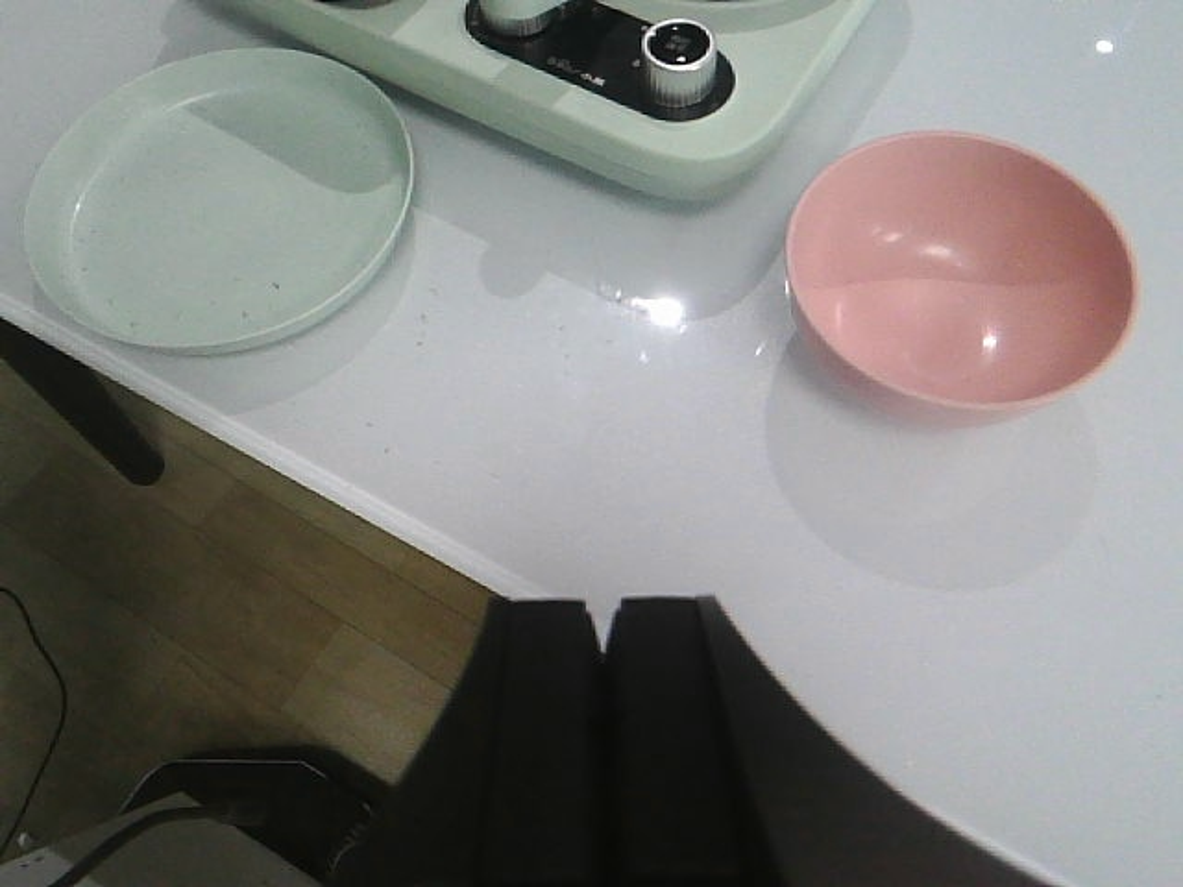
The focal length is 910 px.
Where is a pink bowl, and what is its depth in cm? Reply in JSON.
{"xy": [958, 268], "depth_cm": 40.6}
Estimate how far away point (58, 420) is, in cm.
130.8
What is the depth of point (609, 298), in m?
0.429
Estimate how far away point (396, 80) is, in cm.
45.2
